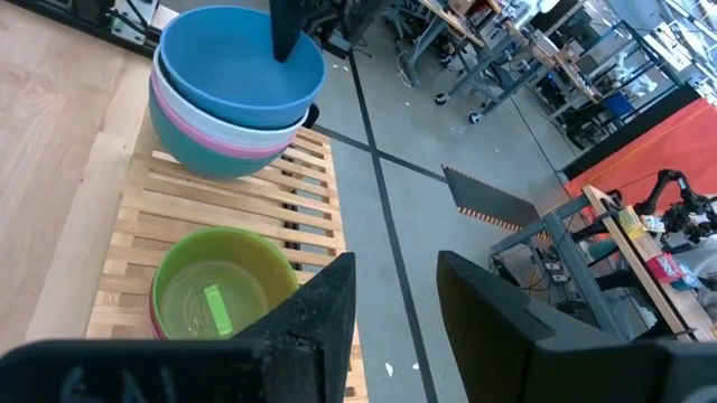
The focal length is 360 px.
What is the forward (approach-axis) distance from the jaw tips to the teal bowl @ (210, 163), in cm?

24.6

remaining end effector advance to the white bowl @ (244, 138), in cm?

22.7

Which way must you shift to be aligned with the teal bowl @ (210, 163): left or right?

left

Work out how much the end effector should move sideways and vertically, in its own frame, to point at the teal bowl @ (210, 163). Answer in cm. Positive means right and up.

-15.7, -3.1

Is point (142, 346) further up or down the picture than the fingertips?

down

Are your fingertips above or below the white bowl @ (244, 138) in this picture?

below

